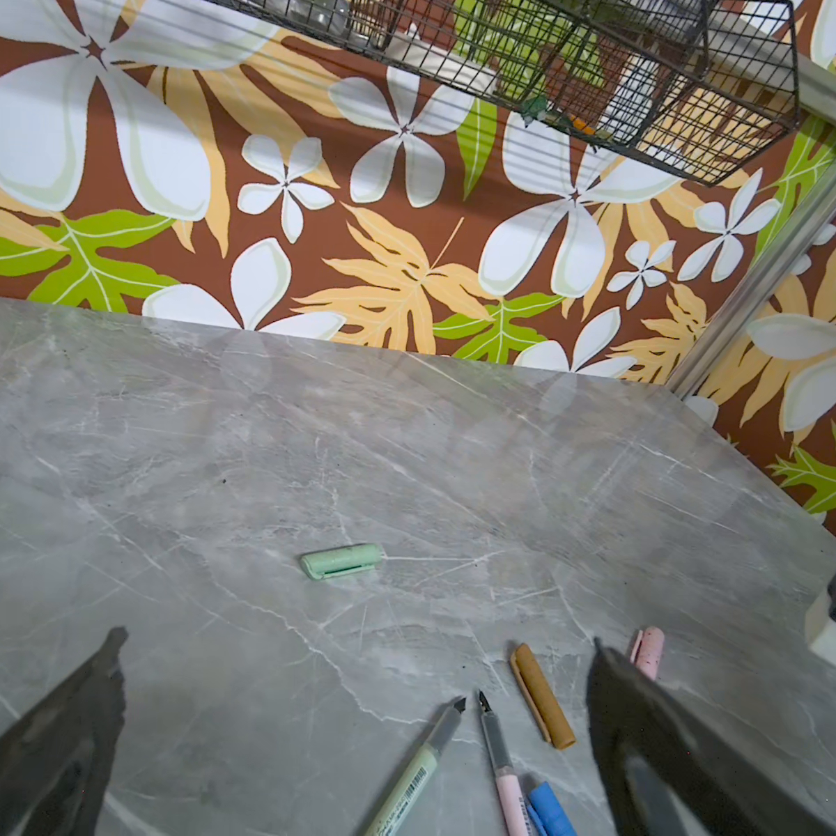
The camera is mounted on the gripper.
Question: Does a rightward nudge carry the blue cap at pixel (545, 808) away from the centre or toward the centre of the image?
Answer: away from the centre

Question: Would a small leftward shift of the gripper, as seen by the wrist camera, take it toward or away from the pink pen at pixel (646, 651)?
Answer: away from

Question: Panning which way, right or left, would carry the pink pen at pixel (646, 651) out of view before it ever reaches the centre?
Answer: left

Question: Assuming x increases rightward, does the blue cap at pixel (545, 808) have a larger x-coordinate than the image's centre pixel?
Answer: yes

